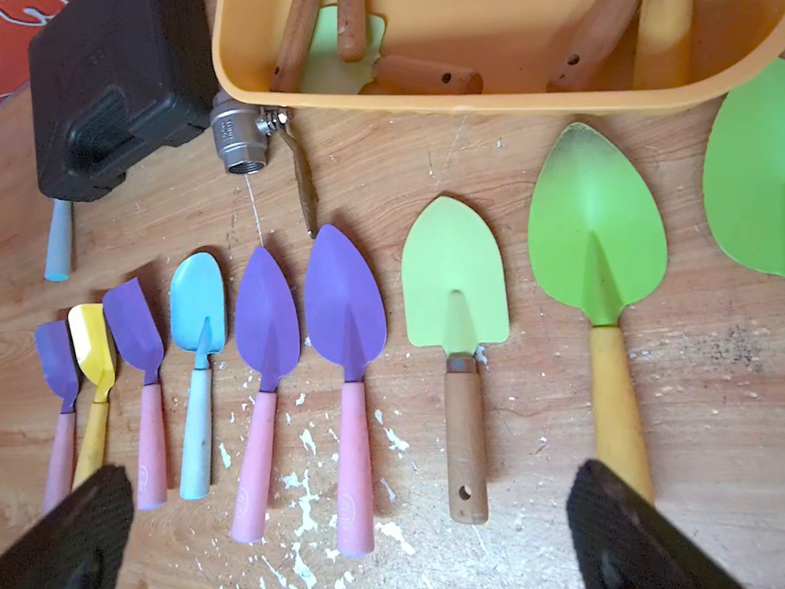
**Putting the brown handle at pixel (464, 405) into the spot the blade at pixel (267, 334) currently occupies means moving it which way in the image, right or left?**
Left

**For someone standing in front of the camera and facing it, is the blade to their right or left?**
Right

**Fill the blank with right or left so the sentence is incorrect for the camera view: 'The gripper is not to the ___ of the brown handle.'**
Left

